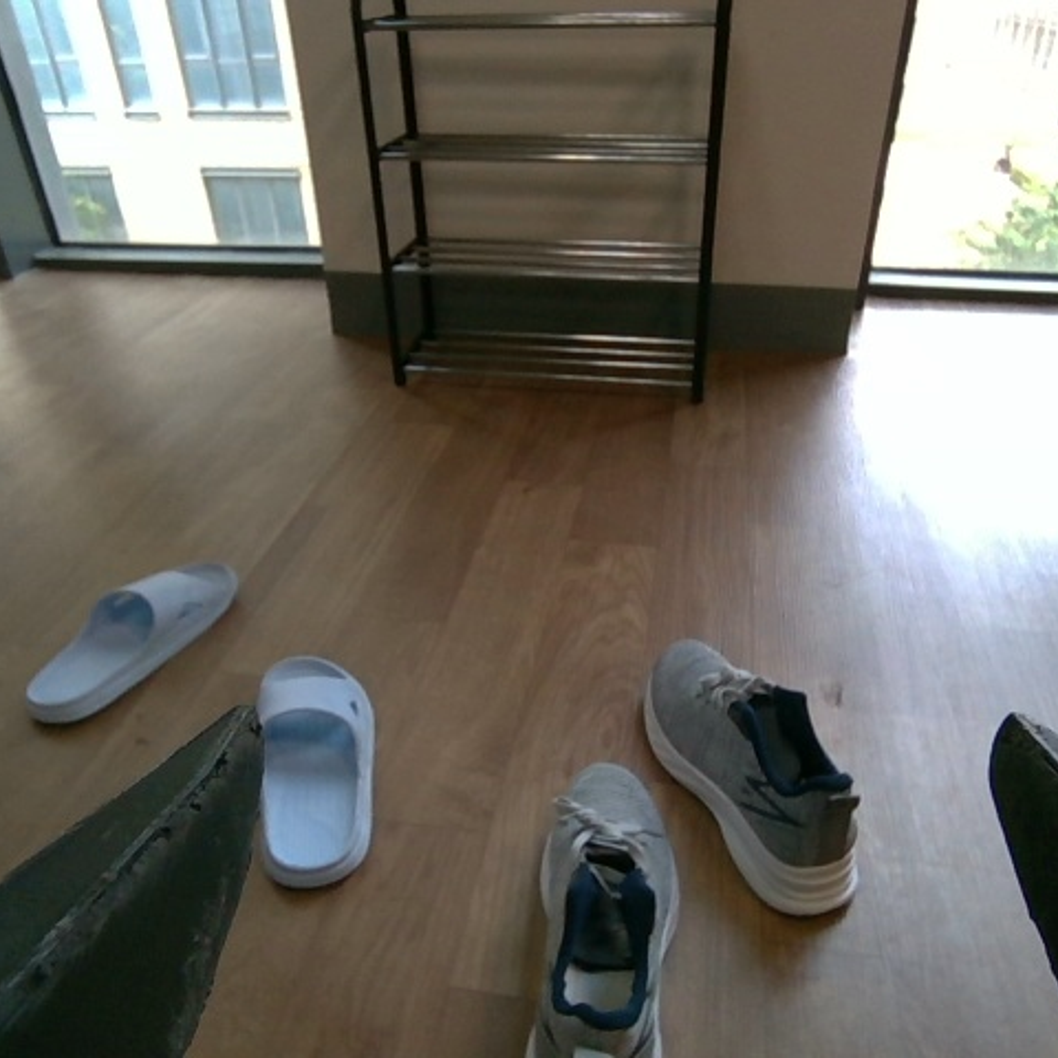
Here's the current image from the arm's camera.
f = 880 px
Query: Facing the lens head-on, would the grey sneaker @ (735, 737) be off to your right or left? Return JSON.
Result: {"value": "left"}
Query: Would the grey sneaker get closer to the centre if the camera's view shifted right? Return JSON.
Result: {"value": "yes"}
